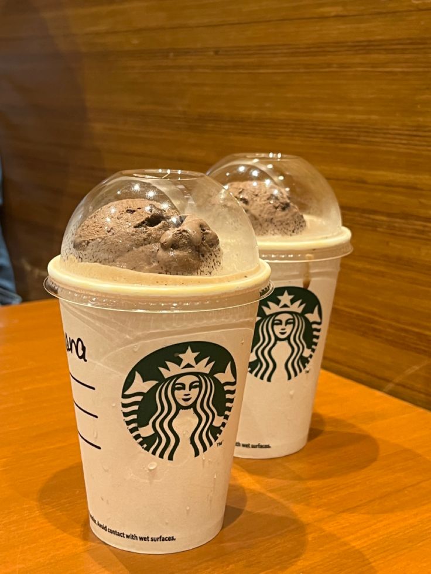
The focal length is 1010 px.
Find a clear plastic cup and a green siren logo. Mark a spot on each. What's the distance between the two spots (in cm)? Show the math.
Clear plastic cup: pixel (157, 357), depth ≈ 41.6 cm
Green siren logo: pixel (180, 398), depth ≈ 42.3 cm
Difference across the image ≈ 2.0 cm
Depth difference = 42.3 − 41.6 = 0.7 cm
Straight-line distance = √(difference across the image² + depth difference²) = √(2.0² + 0.7²) = 2.1 cm
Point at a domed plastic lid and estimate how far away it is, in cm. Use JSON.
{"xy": [155, 241], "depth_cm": 42.2}
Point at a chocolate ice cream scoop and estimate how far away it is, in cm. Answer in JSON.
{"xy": [144, 237], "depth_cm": 42.1}
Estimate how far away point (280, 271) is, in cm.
50.7
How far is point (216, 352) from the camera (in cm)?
42.5
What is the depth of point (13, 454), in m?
0.516
